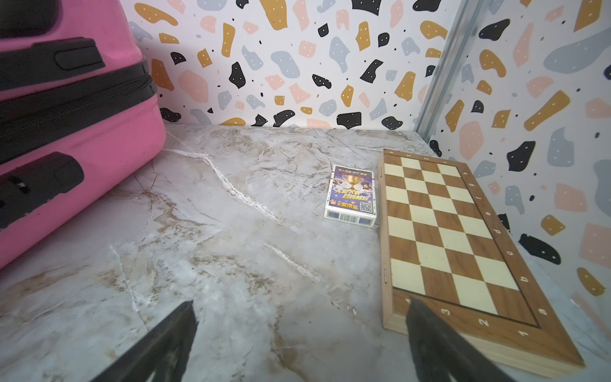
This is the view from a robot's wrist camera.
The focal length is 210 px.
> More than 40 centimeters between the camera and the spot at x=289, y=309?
Nope.
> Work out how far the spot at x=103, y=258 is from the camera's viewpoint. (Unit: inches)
Its depth is about 8.3 inches.
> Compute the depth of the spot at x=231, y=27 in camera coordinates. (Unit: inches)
Close to 15.1 inches.
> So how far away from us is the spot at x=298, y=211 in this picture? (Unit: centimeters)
Close to 26.8 centimeters.
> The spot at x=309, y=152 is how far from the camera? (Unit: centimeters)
I'd say 37.3 centimeters.
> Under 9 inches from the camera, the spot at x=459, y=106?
Nope.
